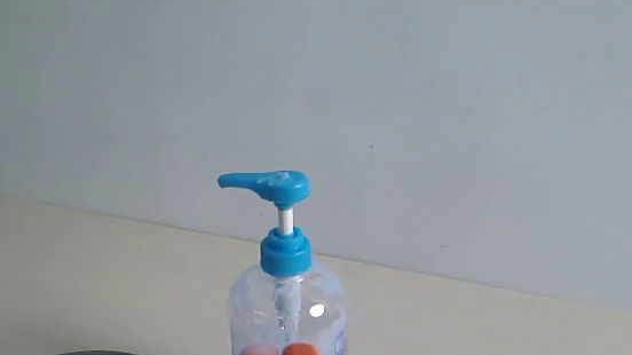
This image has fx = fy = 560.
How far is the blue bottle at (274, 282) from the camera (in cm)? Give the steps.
True span ≈ 7.1 cm
Endpoints: (233, 285), (338, 278)
Span in pixels = √((338 - 233)² + (285 - 278)²) = 105 px
Distance = focal length · true span / span in pixels = 560 · 7.1 / 105 = 37.9 cm
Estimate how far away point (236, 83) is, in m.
0.66
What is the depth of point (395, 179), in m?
0.63
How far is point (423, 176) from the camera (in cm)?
61.9
